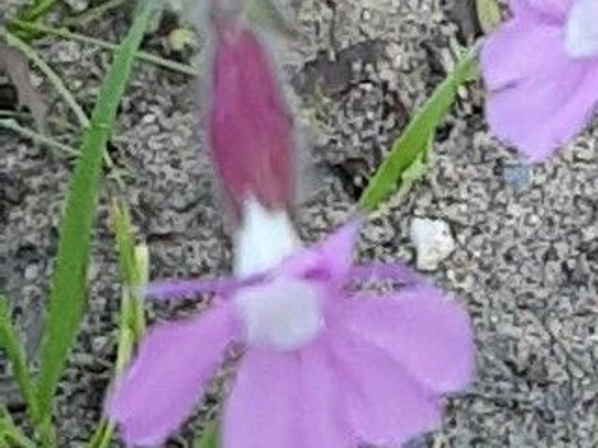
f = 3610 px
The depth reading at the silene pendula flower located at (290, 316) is 22.1 centimetres.
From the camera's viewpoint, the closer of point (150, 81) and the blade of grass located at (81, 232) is the blade of grass located at (81, 232).
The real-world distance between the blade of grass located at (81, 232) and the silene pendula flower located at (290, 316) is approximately 6.1 centimetres.
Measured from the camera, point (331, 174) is 32.4 centimetres away.
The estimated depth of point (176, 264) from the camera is 31.9 centimetres.
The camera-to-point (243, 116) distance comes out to 23.6 centimetres.
